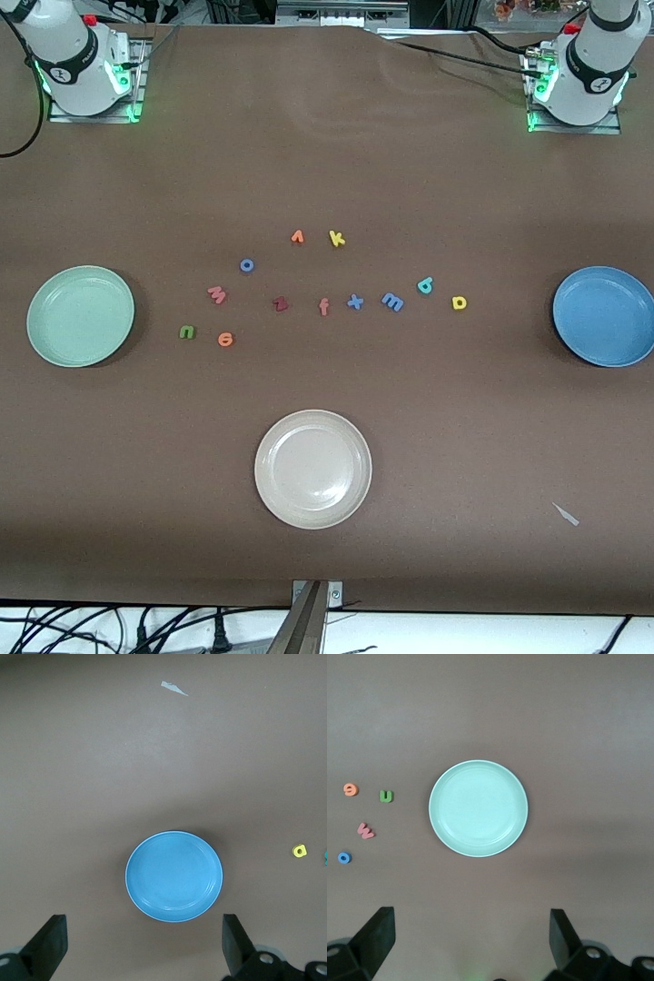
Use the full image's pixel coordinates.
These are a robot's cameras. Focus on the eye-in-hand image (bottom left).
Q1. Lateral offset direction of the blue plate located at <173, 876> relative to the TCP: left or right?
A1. For the blue plate located at <173, 876>, it's right.

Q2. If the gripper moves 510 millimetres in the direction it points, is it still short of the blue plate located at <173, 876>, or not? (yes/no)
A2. no

